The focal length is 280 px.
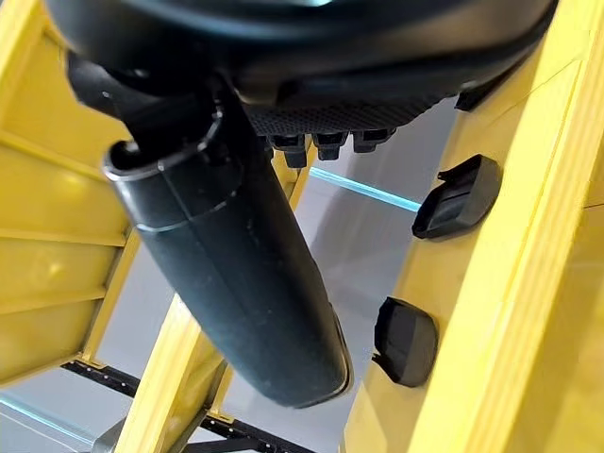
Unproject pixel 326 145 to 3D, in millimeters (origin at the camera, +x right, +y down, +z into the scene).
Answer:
(10, -34, 108)

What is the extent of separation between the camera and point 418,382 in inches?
16.06

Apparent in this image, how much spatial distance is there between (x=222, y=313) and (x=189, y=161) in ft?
0.112

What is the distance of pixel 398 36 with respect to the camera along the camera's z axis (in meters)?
0.045

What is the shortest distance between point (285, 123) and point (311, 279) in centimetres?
4.0

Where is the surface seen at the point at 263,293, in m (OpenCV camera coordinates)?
(-0.008, 0.013, 0.063)

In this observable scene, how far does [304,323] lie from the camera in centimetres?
7.1

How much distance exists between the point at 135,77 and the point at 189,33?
0.040 feet

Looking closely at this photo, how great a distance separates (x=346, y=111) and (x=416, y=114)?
0.016 m

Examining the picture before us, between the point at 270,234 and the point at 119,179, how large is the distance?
29mm

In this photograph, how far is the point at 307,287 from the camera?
0.070 m

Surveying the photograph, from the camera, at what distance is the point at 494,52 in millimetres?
48

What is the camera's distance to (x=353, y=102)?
0.188ft

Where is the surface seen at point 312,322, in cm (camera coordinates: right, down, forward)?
(0.3, 2.2, 7.3)

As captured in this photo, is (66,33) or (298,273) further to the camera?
(298,273)

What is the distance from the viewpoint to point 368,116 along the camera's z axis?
0.219ft

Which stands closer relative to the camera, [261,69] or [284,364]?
[261,69]

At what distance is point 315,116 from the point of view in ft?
0.222

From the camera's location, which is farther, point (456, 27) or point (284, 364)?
point (284, 364)

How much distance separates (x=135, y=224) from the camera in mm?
54
